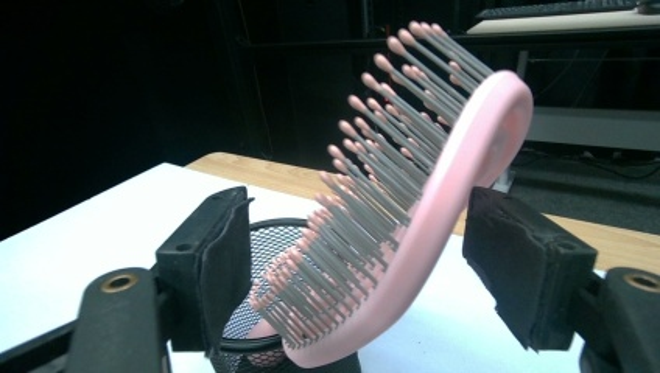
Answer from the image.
The distance from the camera to the spot at (590, 216) is 135.6 cm.
Of the brush at (435, 202) and the cup at (268, 233), the more distant from the viewpoint is the cup.
The distance from the camera to the spot at (456, 260) is 29.7 cm.
